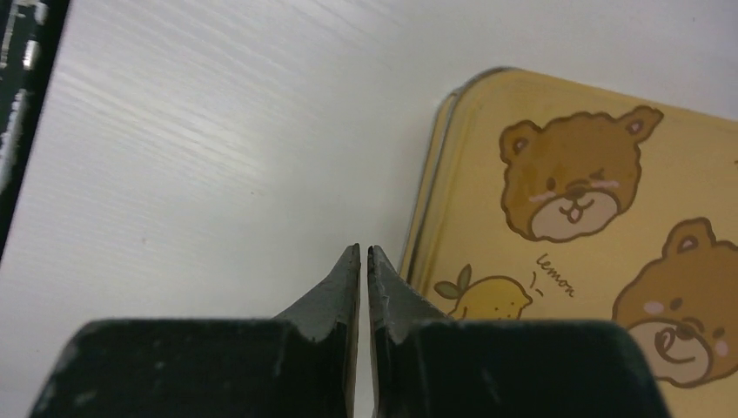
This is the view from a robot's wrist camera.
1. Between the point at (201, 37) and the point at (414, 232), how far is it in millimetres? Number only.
128
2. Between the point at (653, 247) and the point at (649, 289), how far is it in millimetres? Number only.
19
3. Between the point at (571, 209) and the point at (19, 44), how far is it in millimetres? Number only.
230
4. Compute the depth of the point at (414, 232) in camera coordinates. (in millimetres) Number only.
185
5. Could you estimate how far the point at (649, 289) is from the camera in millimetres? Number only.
161
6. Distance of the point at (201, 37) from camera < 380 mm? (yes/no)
yes
